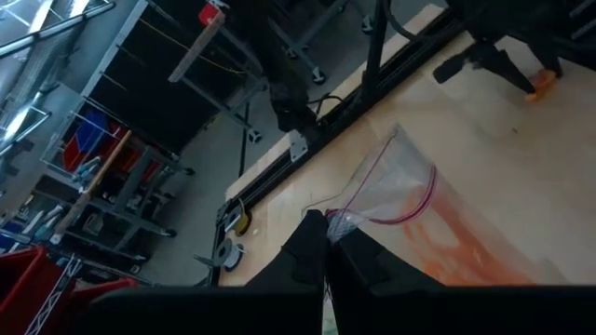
[request] Could you check which is nearer to the camera, pixel (436, 120) or pixel (398, 49)?
[reply] pixel (436, 120)
[request] Looking at this photo, what's the depth of pixel (29, 131)? Measure in feet. Leave out the unit.
[reply] 12.0
[request] If I drew a straight line from pixel (123, 153) to pixel (436, 120), how long would it be? Measure in feet. Leave out the unit.
[reply] 13.0
[request] Checking: how far is pixel (18, 122) from my camera right now? Measure in feet. Leave out the unit.
[reply] 12.2
[request] What's the camera depth reading for pixel (152, 194)? Measure in feet. Leave out the unit.
[reply] 12.3
[request] What depth does the camera see pixel (123, 153) at? Measure in feet. Leave out the unit.
[reply] 11.9
[request] Give me the direct distance from pixel (398, 49) to pixel (29, 131). Measure in feet. Leave out the unit.
[reply] 15.3
